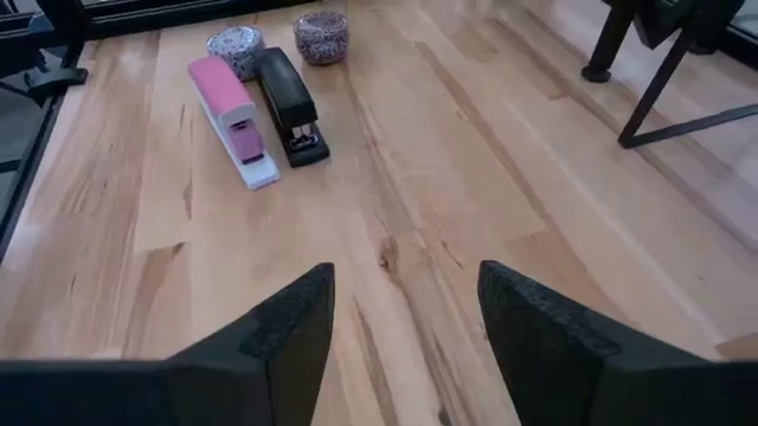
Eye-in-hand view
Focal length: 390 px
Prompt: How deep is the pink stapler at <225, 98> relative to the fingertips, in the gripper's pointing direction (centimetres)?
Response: Approximately 20.2 cm.

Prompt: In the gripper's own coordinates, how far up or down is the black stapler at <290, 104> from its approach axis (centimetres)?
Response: Up 2.9 cm.

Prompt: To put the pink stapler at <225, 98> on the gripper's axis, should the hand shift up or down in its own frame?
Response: Up.

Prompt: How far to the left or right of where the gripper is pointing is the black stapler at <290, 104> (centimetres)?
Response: Left 8.0 cm.

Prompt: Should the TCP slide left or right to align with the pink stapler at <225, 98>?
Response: Left.

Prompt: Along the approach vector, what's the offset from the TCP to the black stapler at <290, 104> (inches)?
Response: Approximately 8.7 in.

